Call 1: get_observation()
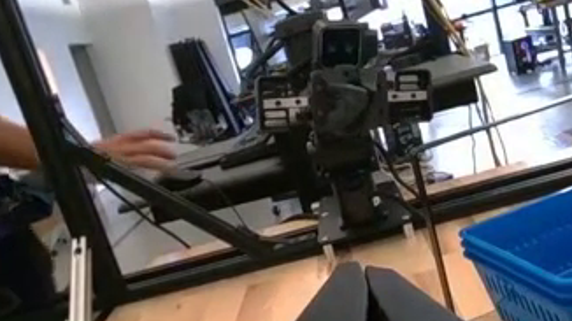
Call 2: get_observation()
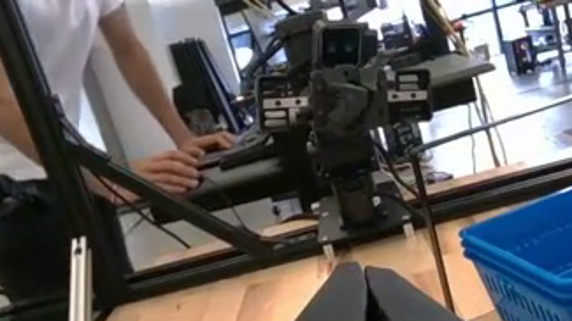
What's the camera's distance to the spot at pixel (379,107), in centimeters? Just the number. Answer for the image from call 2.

57.0

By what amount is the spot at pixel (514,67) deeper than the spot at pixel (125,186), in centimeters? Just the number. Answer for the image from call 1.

375.8

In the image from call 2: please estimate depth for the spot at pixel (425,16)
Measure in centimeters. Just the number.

128.5

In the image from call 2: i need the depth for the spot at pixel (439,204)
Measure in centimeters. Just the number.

79.0

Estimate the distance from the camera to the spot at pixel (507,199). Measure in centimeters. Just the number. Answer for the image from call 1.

74.5

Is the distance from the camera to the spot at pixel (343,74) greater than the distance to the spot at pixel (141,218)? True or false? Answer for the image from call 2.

False.

